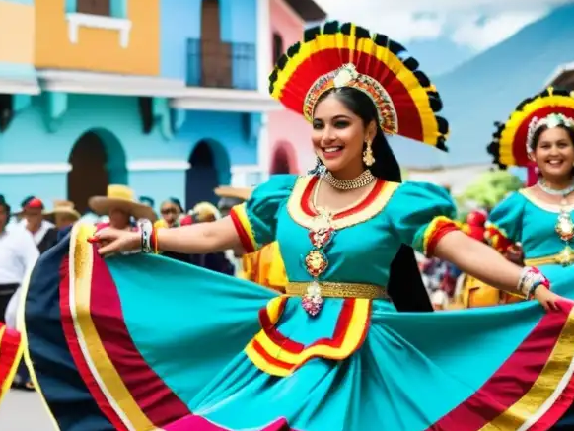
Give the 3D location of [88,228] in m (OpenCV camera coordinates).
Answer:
(-0.74, 0.05, 5.82)

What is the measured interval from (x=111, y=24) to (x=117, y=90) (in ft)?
3.32

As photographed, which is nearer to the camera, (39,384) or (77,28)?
(39,384)

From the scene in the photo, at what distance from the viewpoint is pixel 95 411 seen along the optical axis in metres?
5.26

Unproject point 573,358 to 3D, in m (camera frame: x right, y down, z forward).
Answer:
(0.92, 0.46, 5.05)

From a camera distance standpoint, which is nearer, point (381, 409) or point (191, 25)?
point (381, 409)

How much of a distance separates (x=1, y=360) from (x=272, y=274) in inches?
127

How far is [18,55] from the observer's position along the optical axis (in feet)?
73.2

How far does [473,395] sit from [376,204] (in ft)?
2.47

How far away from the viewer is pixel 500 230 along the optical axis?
27.5ft

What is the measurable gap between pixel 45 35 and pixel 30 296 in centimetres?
1769

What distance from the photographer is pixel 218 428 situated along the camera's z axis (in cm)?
500

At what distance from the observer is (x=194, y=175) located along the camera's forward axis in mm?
27911

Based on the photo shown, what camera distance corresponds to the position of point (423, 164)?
75.6 meters

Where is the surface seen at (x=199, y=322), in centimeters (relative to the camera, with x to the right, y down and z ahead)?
(-31, 38, 557)

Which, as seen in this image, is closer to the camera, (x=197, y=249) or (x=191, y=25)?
(x=197, y=249)

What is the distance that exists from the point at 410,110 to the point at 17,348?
3478 mm

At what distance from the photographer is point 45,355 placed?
17.9 ft

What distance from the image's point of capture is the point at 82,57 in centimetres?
2356

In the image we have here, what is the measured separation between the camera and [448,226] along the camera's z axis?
211 inches

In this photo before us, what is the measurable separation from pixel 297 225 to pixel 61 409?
1040 millimetres
